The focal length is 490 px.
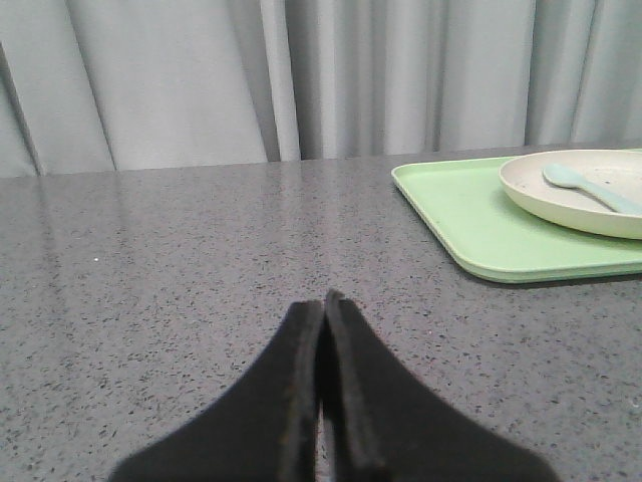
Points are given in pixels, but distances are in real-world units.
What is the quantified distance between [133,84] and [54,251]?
10.72 inches

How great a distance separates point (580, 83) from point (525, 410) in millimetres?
571

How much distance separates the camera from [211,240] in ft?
1.34

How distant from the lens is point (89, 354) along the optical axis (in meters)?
0.27

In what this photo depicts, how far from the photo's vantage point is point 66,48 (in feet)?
1.87

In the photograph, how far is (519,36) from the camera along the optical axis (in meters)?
0.62

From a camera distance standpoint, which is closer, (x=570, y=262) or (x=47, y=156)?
(x=570, y=262)

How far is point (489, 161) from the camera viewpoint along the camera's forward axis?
56.3cm

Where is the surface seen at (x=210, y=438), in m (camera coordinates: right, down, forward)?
(-0.014, 0.028, 0.064)

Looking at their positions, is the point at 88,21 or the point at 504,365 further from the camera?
the point at 88,21

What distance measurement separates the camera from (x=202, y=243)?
40.5 cm

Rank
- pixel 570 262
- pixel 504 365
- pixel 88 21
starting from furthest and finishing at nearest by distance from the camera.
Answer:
pixel 88 21, pixel 570 262, pixel 504 365

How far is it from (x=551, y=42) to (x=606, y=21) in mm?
67

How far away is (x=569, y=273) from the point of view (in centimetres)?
31.4

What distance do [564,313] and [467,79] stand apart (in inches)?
17.14

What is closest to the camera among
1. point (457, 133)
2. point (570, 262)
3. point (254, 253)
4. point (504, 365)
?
point (504, 365)

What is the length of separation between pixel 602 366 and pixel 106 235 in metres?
0.38

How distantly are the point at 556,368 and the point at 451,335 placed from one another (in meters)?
0.05

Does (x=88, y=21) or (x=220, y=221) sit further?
(x=88, y=21)

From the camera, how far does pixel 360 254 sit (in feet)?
1.22

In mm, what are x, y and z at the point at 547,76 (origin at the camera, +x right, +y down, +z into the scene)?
(298, -187, 655)

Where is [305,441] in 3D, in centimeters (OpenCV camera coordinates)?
(-0.2, 3.2, 7.1)

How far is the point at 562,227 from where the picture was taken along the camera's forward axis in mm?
402
